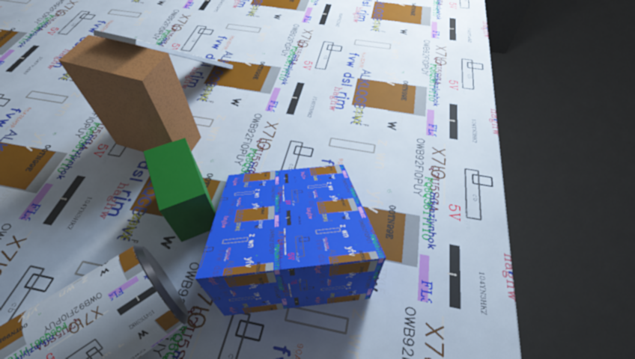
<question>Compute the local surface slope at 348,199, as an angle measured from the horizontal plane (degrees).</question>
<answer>31</answer>
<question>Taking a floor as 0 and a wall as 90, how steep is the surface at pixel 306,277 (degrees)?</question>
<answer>90</answer>
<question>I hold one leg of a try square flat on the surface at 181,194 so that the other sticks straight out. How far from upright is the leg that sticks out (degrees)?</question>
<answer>0</answer>
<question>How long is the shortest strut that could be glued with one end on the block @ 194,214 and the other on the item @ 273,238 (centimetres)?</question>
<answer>0.6</answer>
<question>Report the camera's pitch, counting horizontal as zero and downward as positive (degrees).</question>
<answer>55</answer>
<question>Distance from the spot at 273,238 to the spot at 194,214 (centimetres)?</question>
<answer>9.4</answer>
